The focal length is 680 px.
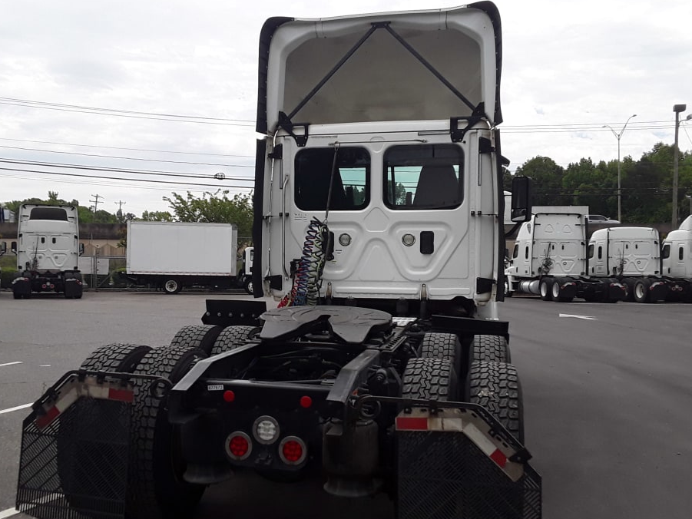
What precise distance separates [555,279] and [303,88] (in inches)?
954

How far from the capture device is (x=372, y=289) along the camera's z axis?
19.5 ft

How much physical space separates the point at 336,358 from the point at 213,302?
1728 millimetres

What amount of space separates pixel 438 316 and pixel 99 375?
8.21 ft

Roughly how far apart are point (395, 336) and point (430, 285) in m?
1.15

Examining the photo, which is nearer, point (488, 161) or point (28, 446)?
point (28, 446)

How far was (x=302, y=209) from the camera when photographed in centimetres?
609

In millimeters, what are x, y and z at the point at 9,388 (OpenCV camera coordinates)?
(-4039, 1544, 7861)

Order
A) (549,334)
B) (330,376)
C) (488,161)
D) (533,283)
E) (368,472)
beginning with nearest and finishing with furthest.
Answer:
1. (368,472)
2. (330,376)
3. (488,161)
4. (549,334)
5. (533,283)

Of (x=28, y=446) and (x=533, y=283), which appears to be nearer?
(x=28, y=446)

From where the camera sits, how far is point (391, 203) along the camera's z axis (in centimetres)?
597

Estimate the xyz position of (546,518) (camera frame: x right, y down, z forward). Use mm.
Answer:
(1277, 1656, 4375)

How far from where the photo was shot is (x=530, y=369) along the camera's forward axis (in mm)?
10469

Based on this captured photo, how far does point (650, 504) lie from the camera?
4.74 meters

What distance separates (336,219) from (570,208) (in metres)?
26.0

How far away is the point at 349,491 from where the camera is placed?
338 centimetres

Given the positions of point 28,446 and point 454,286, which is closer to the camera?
point 28,446

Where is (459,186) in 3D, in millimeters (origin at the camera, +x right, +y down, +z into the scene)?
(965, -625, 5861)

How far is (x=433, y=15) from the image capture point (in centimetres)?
601

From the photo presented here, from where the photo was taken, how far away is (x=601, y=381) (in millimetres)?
9568

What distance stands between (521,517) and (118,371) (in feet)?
7.37

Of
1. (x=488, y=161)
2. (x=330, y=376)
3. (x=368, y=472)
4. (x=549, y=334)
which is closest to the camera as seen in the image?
(x=368, y=472)

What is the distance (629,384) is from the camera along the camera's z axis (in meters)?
9.36
